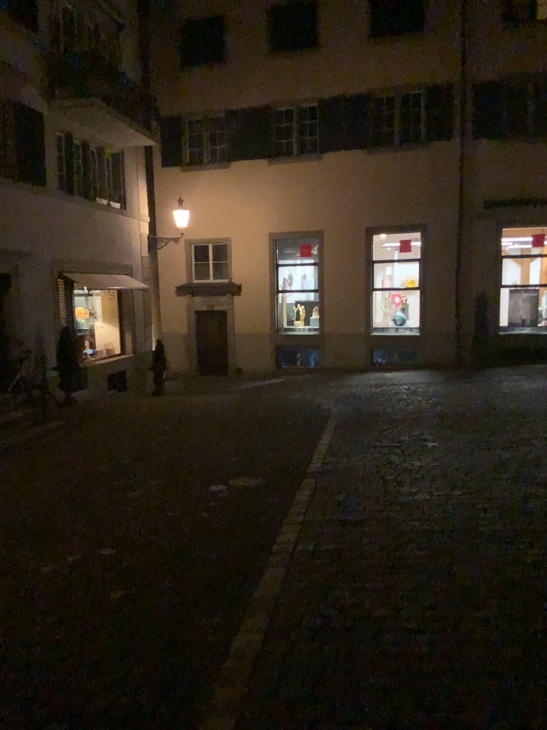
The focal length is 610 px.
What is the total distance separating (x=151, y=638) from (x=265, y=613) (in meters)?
0.61

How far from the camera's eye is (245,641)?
295 cm

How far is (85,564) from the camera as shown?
3.87 meters

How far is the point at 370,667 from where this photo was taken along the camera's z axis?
268 centimetres

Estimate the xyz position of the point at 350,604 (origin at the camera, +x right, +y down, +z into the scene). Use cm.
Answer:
(42, 134, 329)

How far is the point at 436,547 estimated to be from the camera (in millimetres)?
4023

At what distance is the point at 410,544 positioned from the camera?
4098 mm

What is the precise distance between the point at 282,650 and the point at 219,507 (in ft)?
7.16

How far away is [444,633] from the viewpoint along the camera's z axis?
2938 millimetres

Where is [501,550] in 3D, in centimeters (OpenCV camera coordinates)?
(149, 126, 394)

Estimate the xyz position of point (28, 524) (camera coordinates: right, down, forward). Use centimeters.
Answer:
(-181, 125, 450)

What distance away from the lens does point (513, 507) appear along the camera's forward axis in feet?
15.5

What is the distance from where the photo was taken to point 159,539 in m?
4.31

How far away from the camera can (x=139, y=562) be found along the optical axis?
155 inches
